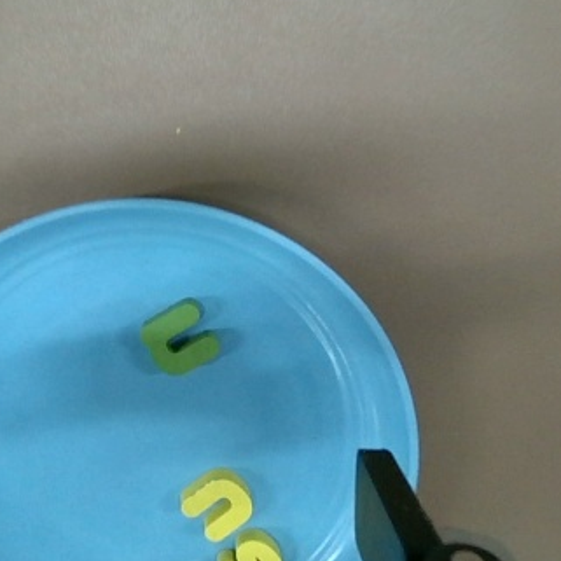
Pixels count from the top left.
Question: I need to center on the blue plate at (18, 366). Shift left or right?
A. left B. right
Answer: A. left

